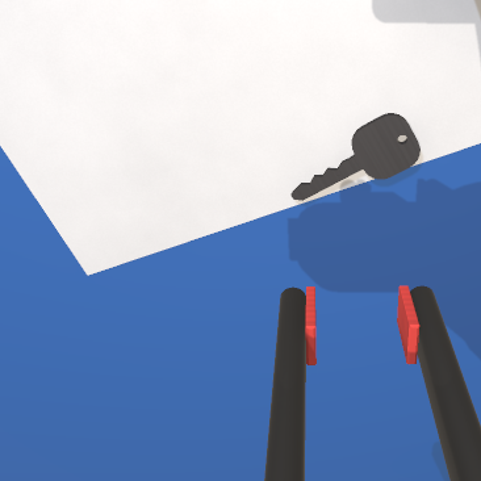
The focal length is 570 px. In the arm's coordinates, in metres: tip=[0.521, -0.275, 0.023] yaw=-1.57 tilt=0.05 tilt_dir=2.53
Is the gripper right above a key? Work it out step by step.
Key: at (371, 154)
Where the gripper would land: (345, 147)
Error right in the picture ≈ 0.010 m
Error up in the picture ≈ -0.002 m
Picture right, in the arm's axes = (cos(yaw), sin(yaw)) = (cos(-1.57), sin(-1.57)) = (0.001, -1.000)
Picture up, in the arm's axes = (-sin(yaw), cos(yaw)) = (1.000, 0.001)
Move = error right × picture right + error up × picture up = 0.010 × (0.001, -1.000) + (-0.002) × (1.000, 0.001) = (-0.002, -0.010) m
New position = tip + move = (0.521, -0.275) + (-0.002, -0.010) = (0.519, -0.285) m
Length of the move = √((-0.002)² + (-0.010)²) = 0.010 m
Lined up (within 0.02 m)? 0.010 < 0.02, so yes
